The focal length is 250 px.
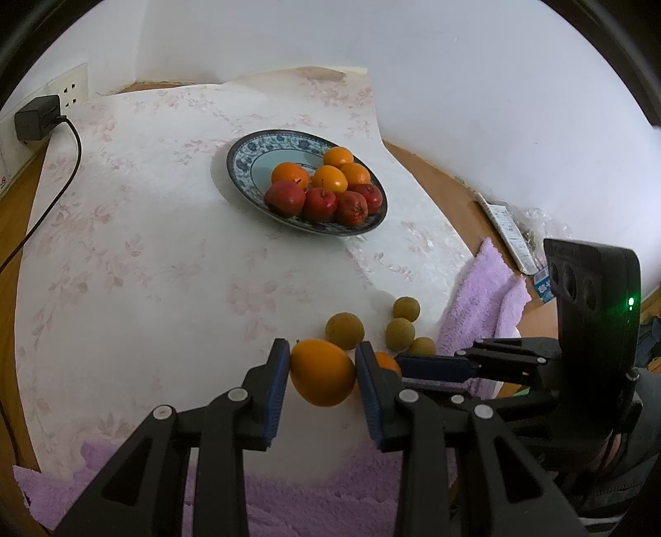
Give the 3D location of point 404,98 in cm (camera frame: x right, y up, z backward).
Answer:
(15.6, 33.9, -36.2)

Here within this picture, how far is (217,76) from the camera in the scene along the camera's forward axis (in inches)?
12.80

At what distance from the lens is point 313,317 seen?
18.6cm

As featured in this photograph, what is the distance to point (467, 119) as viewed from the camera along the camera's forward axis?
371 mm

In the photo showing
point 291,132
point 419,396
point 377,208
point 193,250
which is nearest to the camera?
point 419,396

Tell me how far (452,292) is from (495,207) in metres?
0.43

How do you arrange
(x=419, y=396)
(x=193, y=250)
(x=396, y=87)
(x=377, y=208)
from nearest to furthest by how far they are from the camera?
(x=419, y=396), (x=193, y=250), (x=377, y=208), (x=396, y=87)

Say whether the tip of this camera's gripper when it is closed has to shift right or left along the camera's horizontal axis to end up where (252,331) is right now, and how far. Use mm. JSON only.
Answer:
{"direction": "left", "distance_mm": 45}

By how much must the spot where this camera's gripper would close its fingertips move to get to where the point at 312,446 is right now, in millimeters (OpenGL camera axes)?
(-4, -69, -6)

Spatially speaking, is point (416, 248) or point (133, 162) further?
point (416, 248)

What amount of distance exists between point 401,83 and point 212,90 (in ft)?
1.06

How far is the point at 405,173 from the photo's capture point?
0.39 meters

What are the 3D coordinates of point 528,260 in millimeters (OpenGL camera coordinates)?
(500, 50, -455)

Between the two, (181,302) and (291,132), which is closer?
(181,302)

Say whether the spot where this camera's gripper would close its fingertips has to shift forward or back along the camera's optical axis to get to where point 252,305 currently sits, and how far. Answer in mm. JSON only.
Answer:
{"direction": "forward", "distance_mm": 41}

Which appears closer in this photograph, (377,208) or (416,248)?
(377,208)

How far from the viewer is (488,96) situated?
0.31 m

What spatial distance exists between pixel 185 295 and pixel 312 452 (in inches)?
5.22

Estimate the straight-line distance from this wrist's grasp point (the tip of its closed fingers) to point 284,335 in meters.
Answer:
0.05

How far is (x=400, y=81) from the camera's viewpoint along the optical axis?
33.3cm

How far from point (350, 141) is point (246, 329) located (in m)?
0.36

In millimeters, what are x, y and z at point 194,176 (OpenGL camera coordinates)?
(-122, 104, -212)

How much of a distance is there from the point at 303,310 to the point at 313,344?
0.07 m

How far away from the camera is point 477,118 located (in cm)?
36.3

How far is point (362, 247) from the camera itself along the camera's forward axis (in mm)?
247

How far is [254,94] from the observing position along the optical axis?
1.140 feet

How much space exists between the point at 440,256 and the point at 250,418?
0.30m
